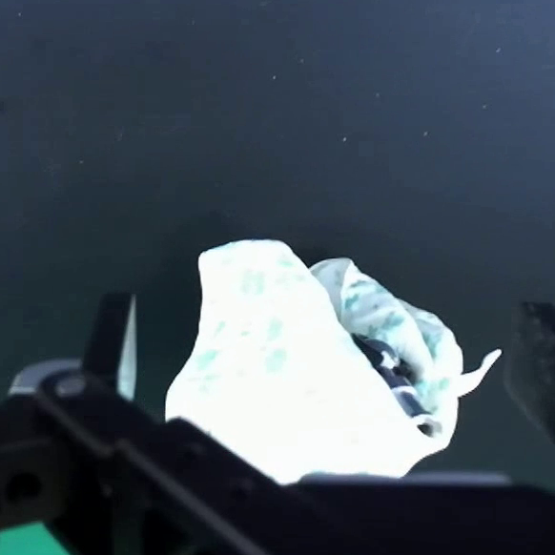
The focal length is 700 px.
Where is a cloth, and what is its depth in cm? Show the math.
Position in the image: (277, 386)
Edge pixels: (202, 306), (445, 446)
Apparent size = sqrt((445 - 202)^2 + (446 - 306)^2) = 280 px
Real size: about 11.7 cm
Depth = focal length * real size / apparent size = 700 * 11.7 / 280 = 29.2 cm
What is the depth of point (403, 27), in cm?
36.3
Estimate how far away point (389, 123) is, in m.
0.394
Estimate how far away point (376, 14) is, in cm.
35.9
